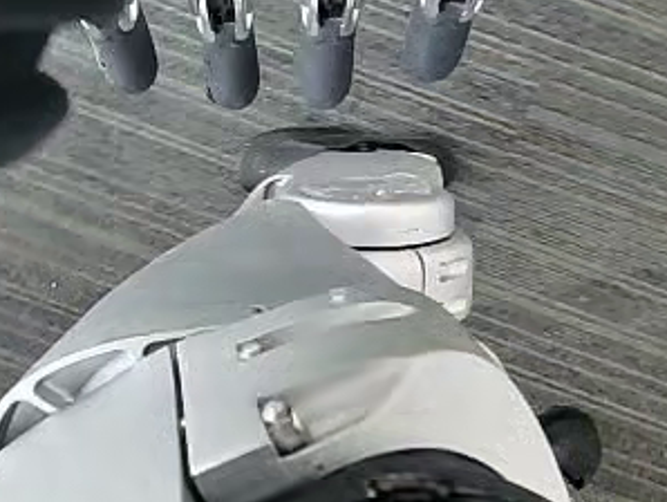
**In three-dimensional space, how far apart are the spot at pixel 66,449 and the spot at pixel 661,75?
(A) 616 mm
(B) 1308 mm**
(A) 616 mm

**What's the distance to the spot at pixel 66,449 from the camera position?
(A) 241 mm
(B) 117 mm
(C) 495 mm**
(B) 117 mm

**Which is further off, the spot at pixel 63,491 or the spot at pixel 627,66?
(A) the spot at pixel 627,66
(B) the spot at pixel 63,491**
(A) the spot at pixel 627,66

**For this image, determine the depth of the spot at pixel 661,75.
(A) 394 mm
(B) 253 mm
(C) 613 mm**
(C) 613 mm

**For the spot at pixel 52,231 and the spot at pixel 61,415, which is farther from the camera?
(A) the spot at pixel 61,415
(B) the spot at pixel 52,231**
(B) the spot at pixel 52,231

